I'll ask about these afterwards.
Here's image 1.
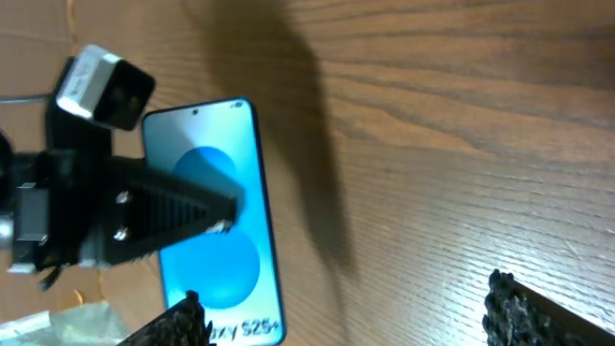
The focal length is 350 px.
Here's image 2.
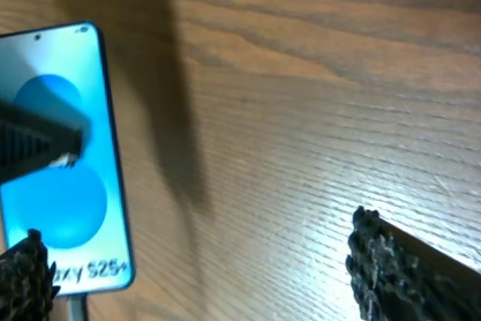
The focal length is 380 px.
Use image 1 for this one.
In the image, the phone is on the left.
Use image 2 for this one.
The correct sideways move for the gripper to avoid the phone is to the right.
